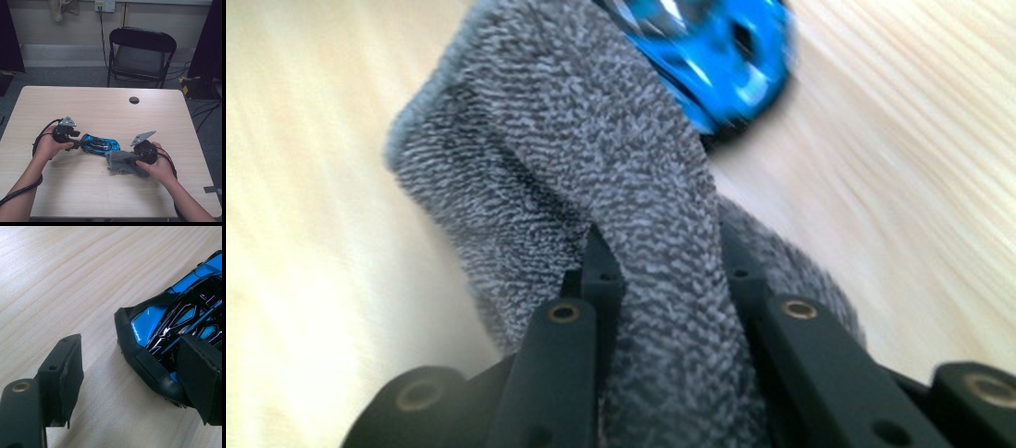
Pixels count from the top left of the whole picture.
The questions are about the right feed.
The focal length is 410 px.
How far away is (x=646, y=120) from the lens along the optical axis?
0.085m

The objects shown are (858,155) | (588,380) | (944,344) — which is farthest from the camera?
(858,155)

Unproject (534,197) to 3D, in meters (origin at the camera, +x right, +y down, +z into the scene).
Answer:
(-0.022, -0.007, 0.104)

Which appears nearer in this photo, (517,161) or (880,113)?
(517,161)

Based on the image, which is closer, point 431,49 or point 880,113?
point 880,113

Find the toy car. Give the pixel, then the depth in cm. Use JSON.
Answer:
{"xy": [710, 56], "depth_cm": 12.8}

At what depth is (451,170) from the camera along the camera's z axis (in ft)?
0.364

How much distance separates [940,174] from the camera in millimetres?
132

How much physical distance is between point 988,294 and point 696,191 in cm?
10.4

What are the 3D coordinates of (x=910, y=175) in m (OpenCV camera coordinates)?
(0.096, -0.015, 0.133)

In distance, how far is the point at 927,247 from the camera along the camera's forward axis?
12.4 cm

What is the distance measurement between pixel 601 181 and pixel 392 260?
0.299 ft

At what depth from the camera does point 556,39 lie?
8.7 centimetres

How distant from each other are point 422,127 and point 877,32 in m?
0.164

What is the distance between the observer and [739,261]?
81 mm

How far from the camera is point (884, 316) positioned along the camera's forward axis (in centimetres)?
11.8

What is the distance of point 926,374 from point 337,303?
7.11 inches

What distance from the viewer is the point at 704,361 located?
6.6 centimetres
